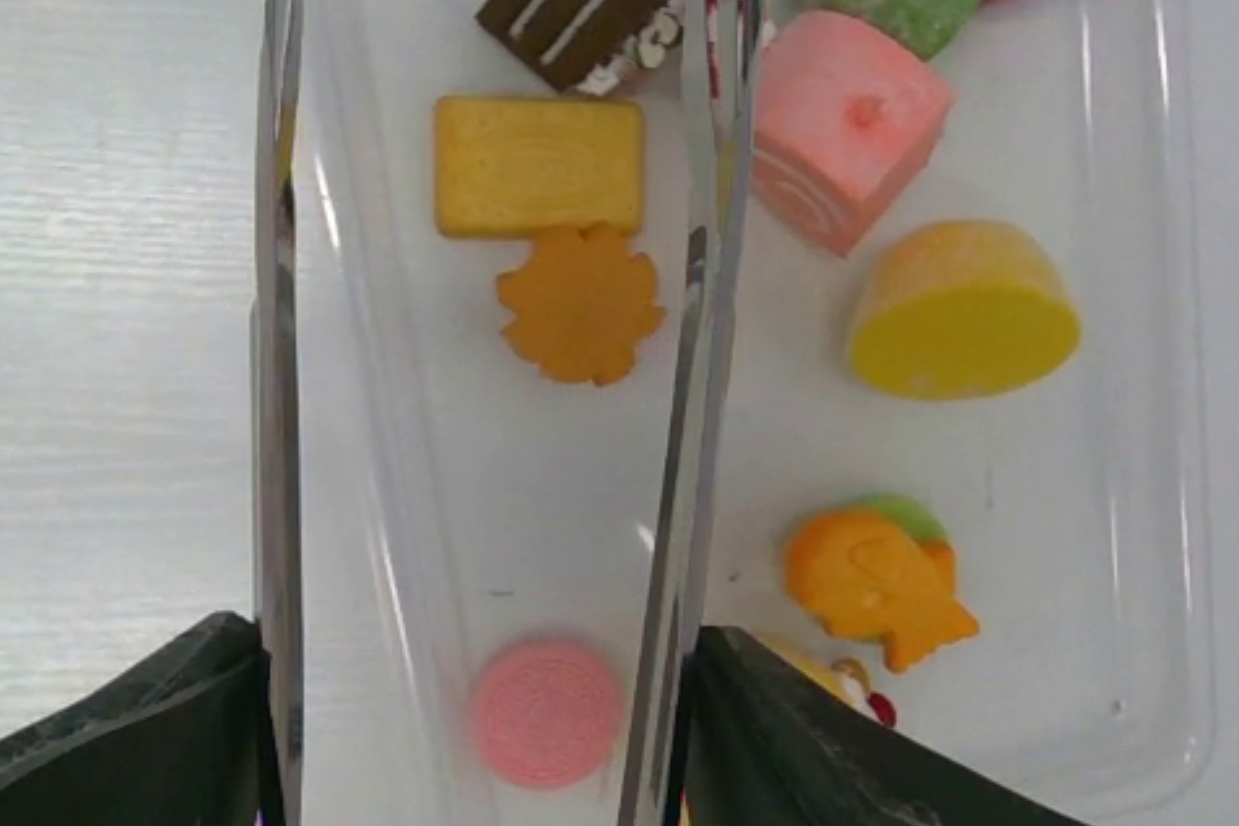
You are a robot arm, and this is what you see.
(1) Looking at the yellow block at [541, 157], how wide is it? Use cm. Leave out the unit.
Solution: 3.3
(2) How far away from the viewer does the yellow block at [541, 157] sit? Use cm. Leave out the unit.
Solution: 29.4
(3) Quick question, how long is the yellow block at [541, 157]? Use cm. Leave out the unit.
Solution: 5.5
